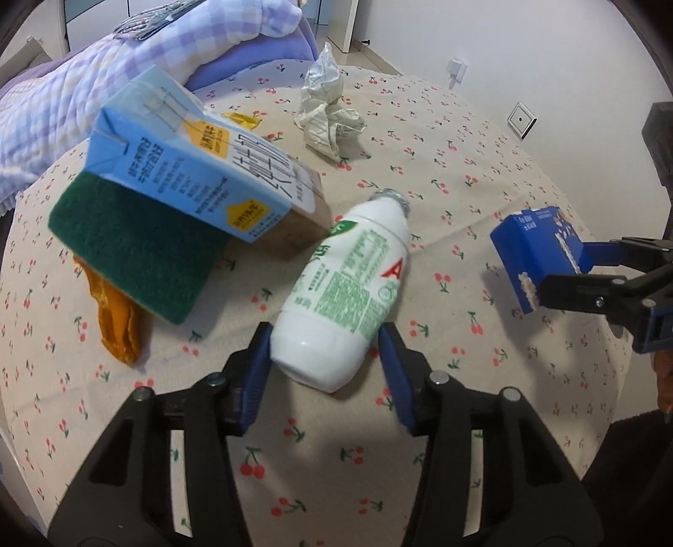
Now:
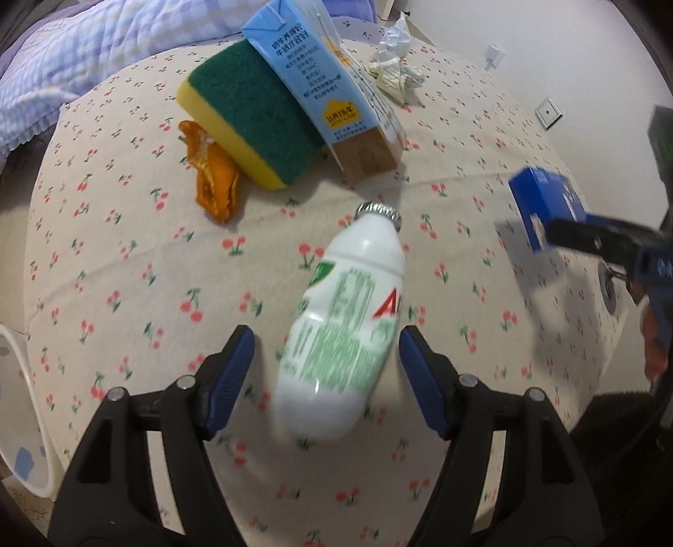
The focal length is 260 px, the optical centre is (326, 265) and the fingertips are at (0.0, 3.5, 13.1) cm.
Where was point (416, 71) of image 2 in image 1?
[351, 115]
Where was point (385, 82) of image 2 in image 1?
[313, 138]
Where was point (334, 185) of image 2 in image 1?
[242, 306]
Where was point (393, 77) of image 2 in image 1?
[321, 130]
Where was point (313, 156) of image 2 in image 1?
[207, 279]
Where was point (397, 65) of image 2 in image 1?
[324, 114]
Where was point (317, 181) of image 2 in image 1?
[221, 305]
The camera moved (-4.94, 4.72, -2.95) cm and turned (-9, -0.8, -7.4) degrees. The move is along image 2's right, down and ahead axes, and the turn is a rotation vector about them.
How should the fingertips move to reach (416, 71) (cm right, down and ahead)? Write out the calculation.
In image 1: (351, 115)
Lens distortion: too large to triangulate
Estimated depth ~ 19.2 cm
Right of the camera ~ 8.9 cm
Down from the camera ~ -19.1 cm
Offset = (right, down, depth) - fingertips = (8.9, -19.1, 19.2) - (0.0, 3.5, 13.1) = (8.9, -22.6, 6.1) cm
Is that point where the fingertips would close? no
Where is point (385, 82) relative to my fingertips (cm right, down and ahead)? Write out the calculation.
In image 1: (313, 138)
Lens distortion: too large to triangulate
Estimated depth ~ 19.7 cm
Right of the camera ~ 5.6 cm
Down from the camera ~ -17.4 cm
Offset = (right, down, depth) - fingertips = (5.6, -17.4, 19.7) - (0.0, 3.5, 13.1) = (5.6, -20.9, 6.6) cm
Is that point where the fingertips would close? no
